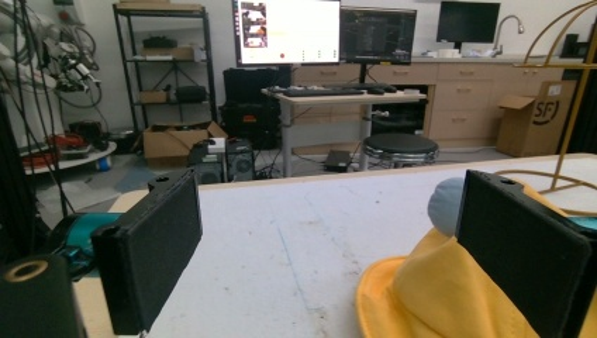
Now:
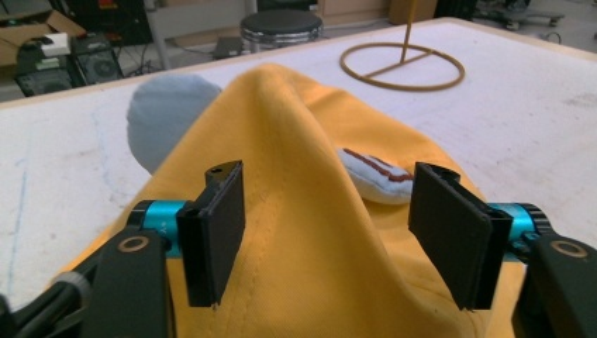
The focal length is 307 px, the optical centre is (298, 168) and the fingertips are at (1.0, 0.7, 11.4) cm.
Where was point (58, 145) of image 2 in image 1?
[291, 215]
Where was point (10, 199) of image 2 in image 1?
[277, 244]
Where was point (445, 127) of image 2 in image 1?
out of view
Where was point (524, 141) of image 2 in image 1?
out of view
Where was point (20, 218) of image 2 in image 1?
[289, 256]
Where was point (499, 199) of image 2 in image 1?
out of view
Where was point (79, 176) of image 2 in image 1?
[315, 237]
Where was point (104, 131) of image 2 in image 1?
[319, 210]
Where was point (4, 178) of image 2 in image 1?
[267, 230]
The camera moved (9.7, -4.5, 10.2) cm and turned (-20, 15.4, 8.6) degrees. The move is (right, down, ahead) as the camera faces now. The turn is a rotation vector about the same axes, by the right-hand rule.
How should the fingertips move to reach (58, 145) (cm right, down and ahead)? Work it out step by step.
Same point in image 1: (291, 215)
Lens distortion: small
Without the rotation = (291, 215) rotated by (20, -15.4, -8.6) degrees = (204, 113)
Parallax in x = 204 - 58 = 146 px
Pixels from centre = 204 - 298 = -94 px
Depth = (focal length * move right - pixels from centre * move ahead) / parallax = (307 * 9.7 - (-94) * 10.2) / 146 = (2977.9 - (-958.8)) / 146 = 3936.7 / 146 = 27.0 cm
Right of the camera: about -21.4 cm
Down from the camera: about -2.1 cm
From the fingertips = (right, down, depth) - fingertips = (-21.4, -2.1, 27.0) - (1.0, 0.7, 11.4) = (-22.4, -2.8, 15.6) cm
Between the fingers? no
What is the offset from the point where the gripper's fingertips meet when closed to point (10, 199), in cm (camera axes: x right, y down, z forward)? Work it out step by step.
Same point in image 1: (277, 244)
Lens distortion: small
Without the rotation = (277, 244) rotated by (20, -15.4, -8.6) degrees = (196, 145)
Parallax in x = 196 - 10 = 186 px
Pixels from centre = 196 - 298 = -102 px
Depth = (focal length * move right - pixels from centre * move ahead) / parallax = (307 * 9.7 - (-102) * 10.2) / 186 = (2977.9 - (-1040.4)) / 186 = 4018.3 / 186 = 21.6 cm
Right of the camera: about -20.5 cm
Down from the camera: about 2.2 cm
From the fingertips = (right, down, depth) - fingertips = (-20.5, 2.2, 21.6) - (1.0, 0.7, 11.4) = (-21.5, 1.5, 10.2) cm
Between the fingers? no
